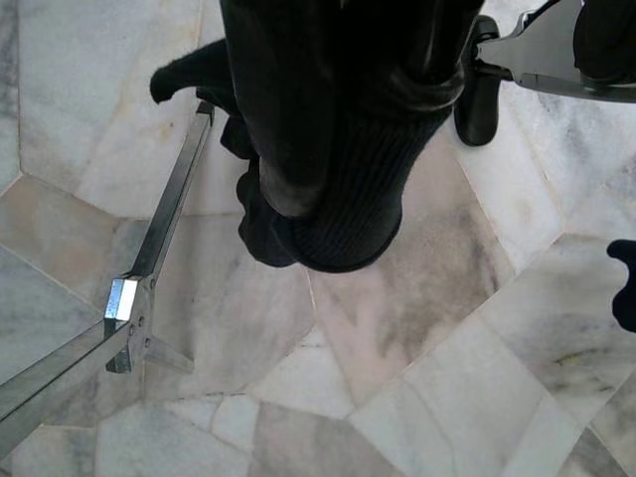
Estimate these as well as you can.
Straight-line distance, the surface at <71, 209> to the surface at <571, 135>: 0.830m.
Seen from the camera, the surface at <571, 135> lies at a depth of 0.656m.
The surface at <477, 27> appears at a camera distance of 0.584m.
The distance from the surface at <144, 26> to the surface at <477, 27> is 0.512m.
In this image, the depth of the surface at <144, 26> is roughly 0.643m.
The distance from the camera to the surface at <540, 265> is 0.682m.
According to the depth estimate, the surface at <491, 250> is 0.682m from the camera.
